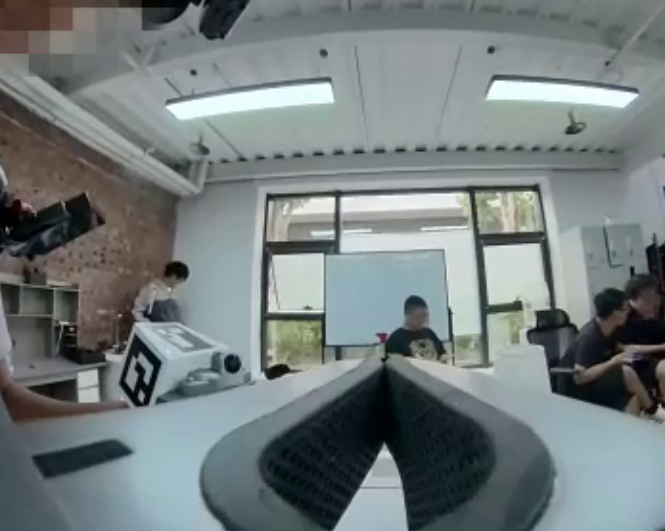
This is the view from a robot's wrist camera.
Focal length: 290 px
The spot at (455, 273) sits 3.2 metres from the camera.
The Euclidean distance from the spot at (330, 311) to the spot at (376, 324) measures 0.5 metres.
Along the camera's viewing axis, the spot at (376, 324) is 2.7 metres out.
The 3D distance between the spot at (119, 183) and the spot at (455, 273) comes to 3.8 metres.
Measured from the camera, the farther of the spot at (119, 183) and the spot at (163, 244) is the spot at (163, 244).
